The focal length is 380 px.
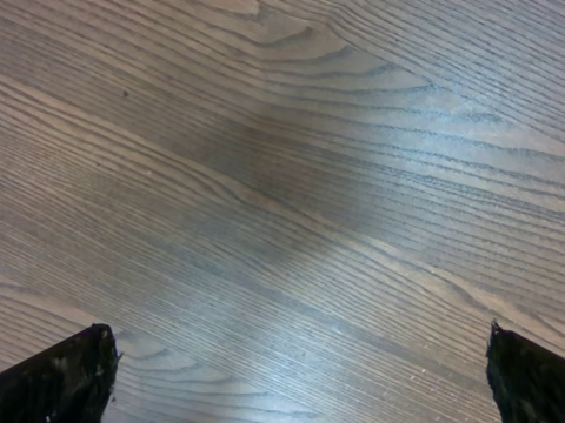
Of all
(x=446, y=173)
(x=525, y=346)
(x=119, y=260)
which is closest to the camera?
(x=525, y=346)

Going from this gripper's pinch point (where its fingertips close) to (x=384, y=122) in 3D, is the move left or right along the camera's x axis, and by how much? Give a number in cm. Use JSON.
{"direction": "right", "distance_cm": 6.8}

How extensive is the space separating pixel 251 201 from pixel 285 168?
37mm

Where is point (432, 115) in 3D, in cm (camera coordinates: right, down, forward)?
(10.7, -6.8, 26.6)

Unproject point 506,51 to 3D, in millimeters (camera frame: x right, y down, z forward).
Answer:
(153, -110, 251)

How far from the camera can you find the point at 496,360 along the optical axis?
8.9cm

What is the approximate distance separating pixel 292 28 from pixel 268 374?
0.275 meters

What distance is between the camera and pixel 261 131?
28.5cm

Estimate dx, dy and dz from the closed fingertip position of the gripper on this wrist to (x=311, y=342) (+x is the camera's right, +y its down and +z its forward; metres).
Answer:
(0.019, 0.075, 0.221)

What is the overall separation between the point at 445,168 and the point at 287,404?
23.8 centimetres

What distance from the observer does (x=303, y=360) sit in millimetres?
321

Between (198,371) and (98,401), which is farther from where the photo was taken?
(198,371)

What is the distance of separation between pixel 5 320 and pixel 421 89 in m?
0.398

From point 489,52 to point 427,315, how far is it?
200mm

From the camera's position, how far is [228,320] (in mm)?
322

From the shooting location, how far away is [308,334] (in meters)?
0.315

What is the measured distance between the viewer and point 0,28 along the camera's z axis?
0.295 m

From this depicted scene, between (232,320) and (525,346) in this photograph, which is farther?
(232,320)

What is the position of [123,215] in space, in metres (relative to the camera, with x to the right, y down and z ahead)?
(-0.127, 0.003, 0.314)

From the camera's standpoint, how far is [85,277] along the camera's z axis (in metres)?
0.331

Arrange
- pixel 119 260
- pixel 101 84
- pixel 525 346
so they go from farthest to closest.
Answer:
pixel 119 260
pixel 101 84
pixel 525 346

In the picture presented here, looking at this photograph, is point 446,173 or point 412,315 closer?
point 446,173

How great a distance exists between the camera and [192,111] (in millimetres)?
289

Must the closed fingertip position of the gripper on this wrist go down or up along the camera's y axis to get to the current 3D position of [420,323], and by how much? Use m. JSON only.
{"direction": "down", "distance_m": 0.056}

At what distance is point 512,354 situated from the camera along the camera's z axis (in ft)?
0.268

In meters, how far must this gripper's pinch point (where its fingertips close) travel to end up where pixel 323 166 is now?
0.202

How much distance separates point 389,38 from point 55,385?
0.267 metres
